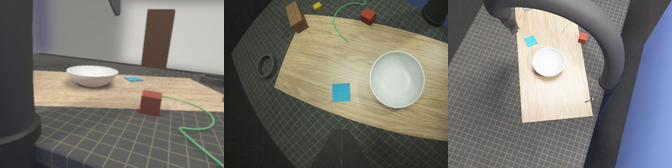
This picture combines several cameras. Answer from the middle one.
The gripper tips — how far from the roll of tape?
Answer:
44.3 cm.
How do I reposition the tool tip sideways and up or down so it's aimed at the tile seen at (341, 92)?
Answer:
Left: 0.4 cm, up: 0.7 cm.
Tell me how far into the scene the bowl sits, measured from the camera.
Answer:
32.3 cm.
